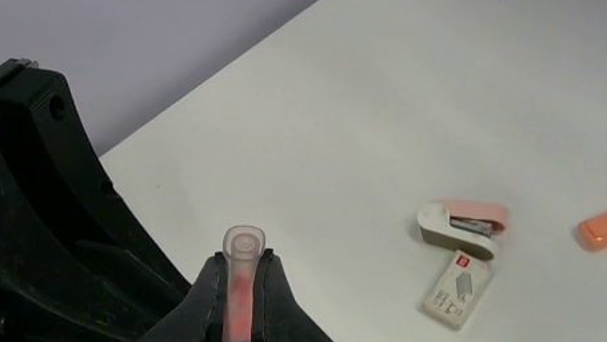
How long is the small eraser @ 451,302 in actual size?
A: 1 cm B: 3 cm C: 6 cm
C
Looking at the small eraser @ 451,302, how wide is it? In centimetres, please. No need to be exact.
3 cm
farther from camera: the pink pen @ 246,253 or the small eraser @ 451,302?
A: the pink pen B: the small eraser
B
